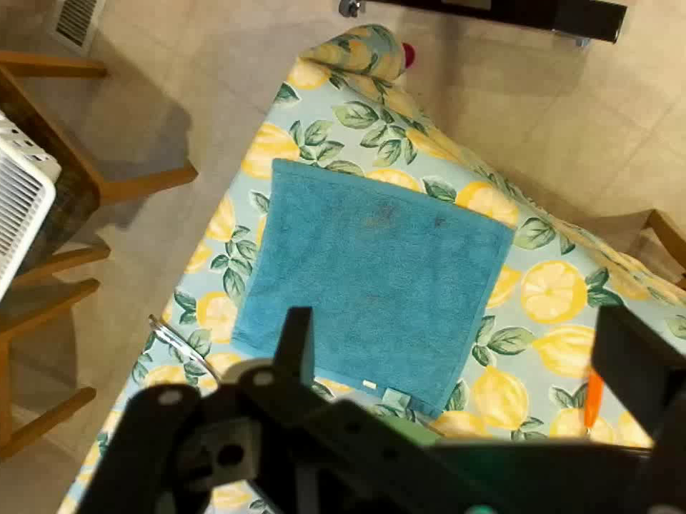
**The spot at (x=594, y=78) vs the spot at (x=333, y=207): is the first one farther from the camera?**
yep

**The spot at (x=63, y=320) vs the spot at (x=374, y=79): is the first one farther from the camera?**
yep

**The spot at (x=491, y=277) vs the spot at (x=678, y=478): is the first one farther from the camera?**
yep

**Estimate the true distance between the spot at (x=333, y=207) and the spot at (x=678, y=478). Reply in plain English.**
My estimate is 59.3 centimetres.

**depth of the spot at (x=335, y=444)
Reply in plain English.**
8.7 centimetres, roughly.

